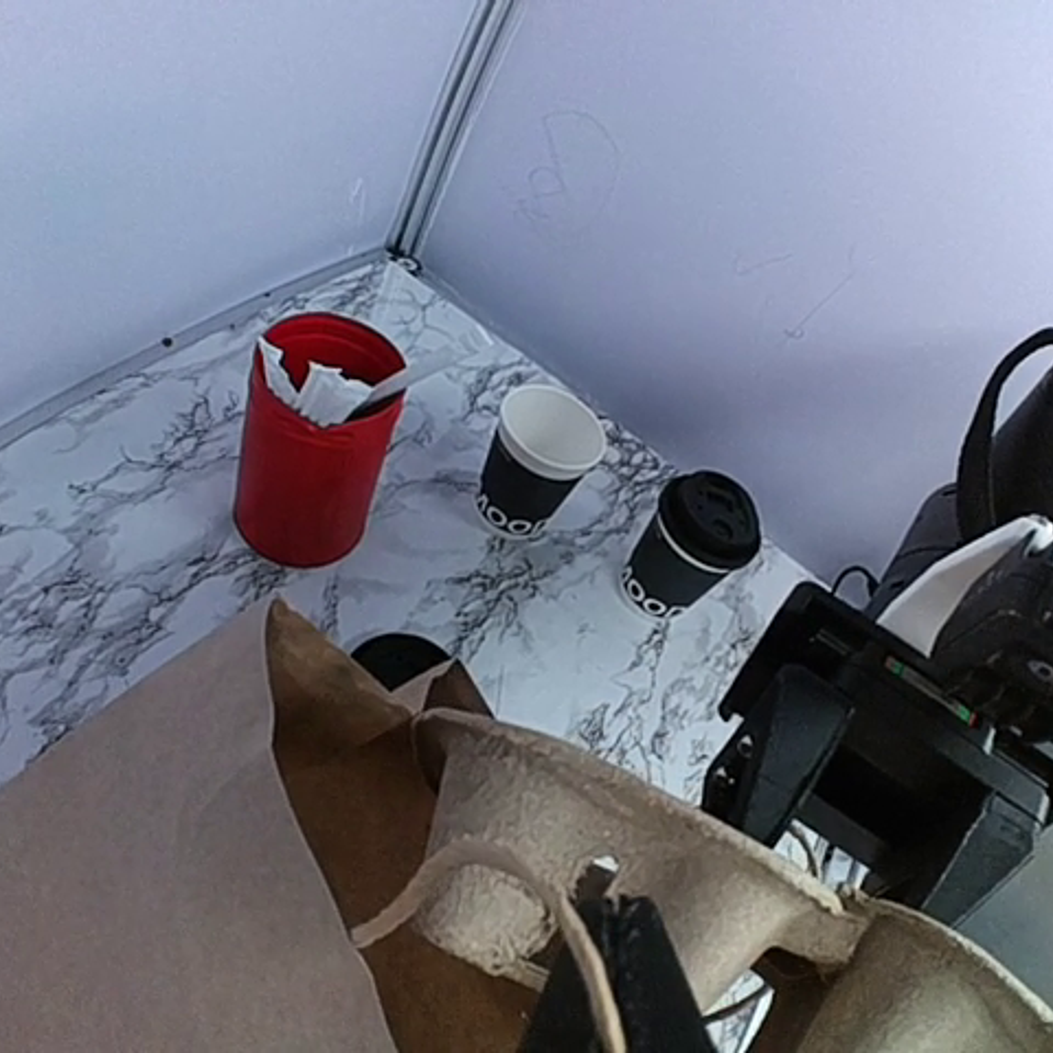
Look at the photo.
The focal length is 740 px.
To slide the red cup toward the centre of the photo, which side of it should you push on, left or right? Left
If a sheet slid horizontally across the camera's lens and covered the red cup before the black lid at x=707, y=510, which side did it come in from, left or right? Left
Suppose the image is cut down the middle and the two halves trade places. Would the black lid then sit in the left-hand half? Yes
